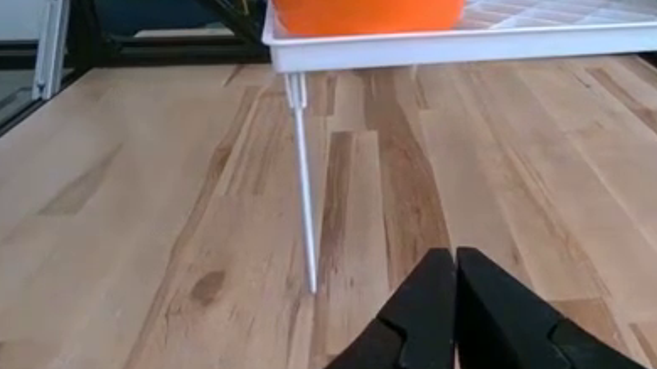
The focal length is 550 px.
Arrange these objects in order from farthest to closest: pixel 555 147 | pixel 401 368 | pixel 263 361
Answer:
1. pixel 555 147
2. pixel 263 361
3. pixel 401 368

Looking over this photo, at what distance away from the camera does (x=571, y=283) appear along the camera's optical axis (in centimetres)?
31.9

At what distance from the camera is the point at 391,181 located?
1.456ft

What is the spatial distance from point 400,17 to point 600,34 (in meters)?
0.101

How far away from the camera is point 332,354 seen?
290 mm

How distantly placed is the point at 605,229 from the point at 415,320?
0.345 m

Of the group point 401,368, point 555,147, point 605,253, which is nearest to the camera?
point 401,368

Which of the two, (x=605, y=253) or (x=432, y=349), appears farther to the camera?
(x=605, y=253)

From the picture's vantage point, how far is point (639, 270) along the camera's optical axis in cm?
32.3

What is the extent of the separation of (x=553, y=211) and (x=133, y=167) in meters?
0.353

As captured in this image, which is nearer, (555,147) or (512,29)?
(512,29)

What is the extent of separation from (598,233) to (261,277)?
231 millimetres

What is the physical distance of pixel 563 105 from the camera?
1.822 ft

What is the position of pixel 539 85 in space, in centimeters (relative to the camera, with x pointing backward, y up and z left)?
(-61.3, 11.7, -25.0)

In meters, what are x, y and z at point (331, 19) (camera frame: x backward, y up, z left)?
(-0.267, 0.081, -0.002)

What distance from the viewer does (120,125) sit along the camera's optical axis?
584mm

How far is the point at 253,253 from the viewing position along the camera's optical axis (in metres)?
0.375

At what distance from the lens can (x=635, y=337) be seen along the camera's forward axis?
10.90 inches

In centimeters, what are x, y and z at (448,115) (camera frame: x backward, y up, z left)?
(-55.2, 7.1, -12.6)

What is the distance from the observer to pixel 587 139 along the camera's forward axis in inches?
19.11

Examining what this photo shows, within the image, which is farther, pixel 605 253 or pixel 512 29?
pixel 605 253

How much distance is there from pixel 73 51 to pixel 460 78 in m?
0.494
